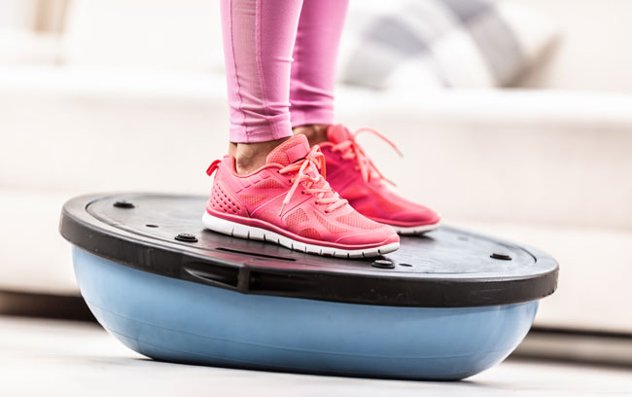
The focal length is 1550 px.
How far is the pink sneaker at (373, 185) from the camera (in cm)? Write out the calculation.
Edges: (328, 126), (431, 230)
Real size parallel to the image plane ≈ 18.9 cm
Apparent size = sqrt((431 - 328)^2 + (230 - 126)^2) = 146 px
Depth = focal length * real size / apparent size = 1550 * 18.9 / 146 = 200.7 cm
